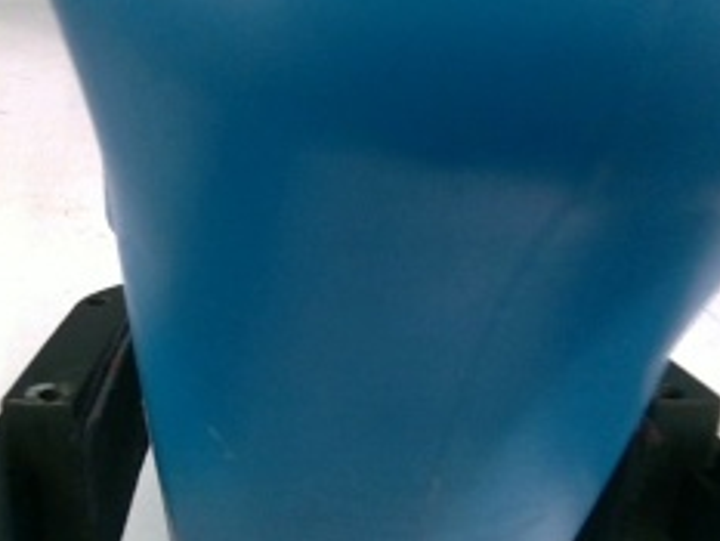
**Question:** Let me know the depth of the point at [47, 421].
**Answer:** 0.066 meters

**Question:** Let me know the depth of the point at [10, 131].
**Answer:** 0.276 meters

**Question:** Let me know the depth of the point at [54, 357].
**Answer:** 0.076 meters

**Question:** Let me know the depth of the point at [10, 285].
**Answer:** 0.214 meters

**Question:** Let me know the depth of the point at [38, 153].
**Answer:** 0.268 meters

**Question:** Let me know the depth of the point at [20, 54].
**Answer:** 0.323 meters

